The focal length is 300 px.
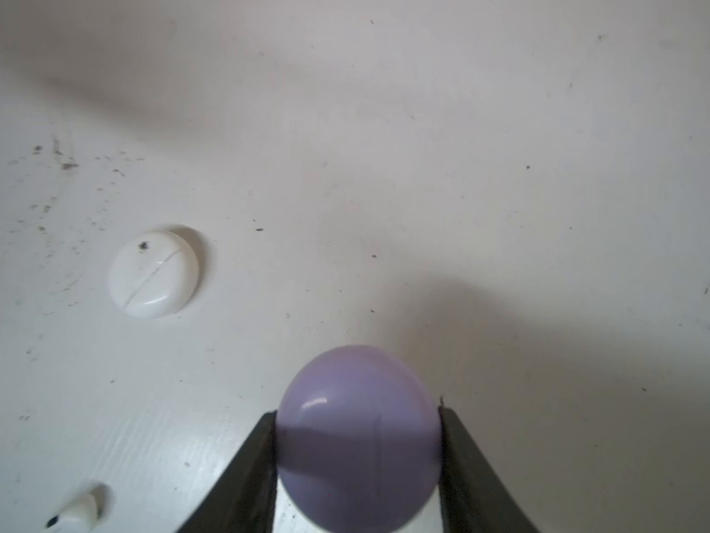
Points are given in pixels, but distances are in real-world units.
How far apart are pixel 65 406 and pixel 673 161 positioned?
40.1 centimetres

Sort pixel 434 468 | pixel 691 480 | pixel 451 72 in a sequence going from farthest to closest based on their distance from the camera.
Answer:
pixel 451 72, pixel 691 480, pixel 434 468

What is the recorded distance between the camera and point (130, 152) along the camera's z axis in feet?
0.707

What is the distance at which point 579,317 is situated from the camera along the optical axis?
0.172 m

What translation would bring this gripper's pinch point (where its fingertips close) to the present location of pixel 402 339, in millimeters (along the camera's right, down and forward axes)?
(28, -8, 78)

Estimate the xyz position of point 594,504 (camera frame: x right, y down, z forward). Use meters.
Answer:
(0.119, 0.111, 0.150)

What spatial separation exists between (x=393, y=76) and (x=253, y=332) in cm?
19.7

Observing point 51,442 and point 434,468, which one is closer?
point 434,468

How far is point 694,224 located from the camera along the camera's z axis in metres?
0.181

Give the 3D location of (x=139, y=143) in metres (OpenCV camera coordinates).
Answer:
(-0.158, -0.084, 0.217)

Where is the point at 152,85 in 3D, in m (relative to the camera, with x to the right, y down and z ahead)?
(-0.158, -0.133, 0.230)

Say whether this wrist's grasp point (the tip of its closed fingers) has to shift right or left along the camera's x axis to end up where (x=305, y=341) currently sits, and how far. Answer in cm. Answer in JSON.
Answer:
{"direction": "left", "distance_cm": 2.8}

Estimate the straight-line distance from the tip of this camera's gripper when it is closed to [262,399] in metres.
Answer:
0.093

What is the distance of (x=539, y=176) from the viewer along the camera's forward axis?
7.65 inches

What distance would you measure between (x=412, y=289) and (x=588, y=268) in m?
0.105

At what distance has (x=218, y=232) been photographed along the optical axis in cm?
19.6

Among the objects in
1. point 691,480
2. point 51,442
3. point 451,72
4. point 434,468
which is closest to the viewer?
point 434,468

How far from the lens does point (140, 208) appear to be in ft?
0.667

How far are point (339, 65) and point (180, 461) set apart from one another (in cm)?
26.4

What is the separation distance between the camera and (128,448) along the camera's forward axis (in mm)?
168

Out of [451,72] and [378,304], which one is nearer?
[378,304]

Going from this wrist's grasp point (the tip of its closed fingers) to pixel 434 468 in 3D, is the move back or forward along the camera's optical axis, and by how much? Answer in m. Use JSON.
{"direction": "back", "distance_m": 0.026}

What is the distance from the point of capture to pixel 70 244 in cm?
20.0

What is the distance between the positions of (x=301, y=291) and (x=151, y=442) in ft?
0.367

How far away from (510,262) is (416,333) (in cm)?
7.1

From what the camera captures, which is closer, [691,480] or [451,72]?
[691,480]

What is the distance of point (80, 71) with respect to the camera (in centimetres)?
23.7
